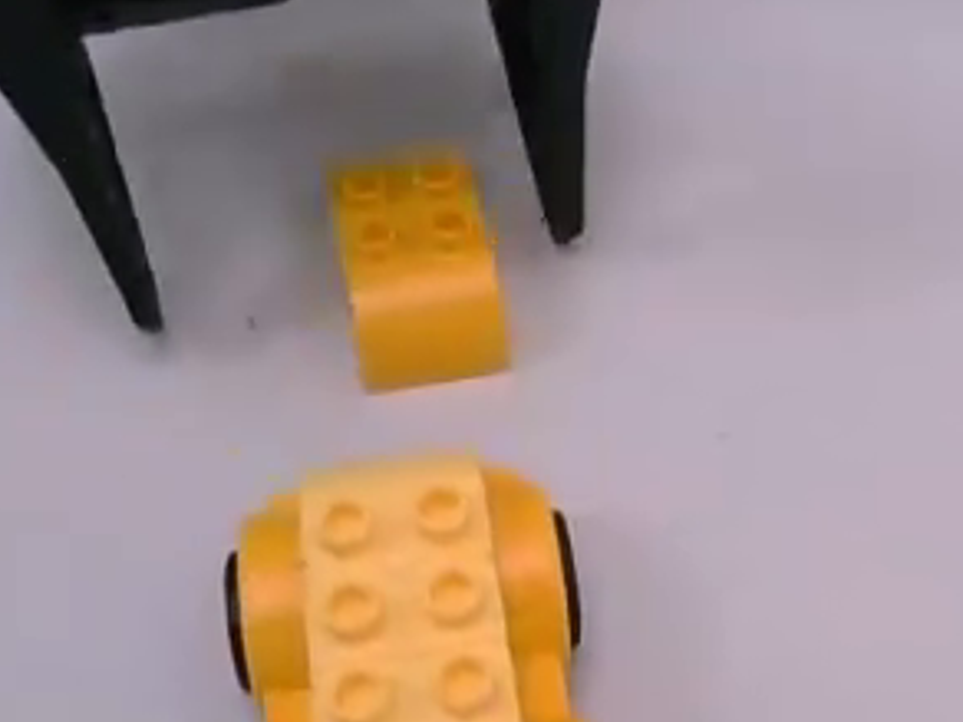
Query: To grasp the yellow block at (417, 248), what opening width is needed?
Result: 31mm.
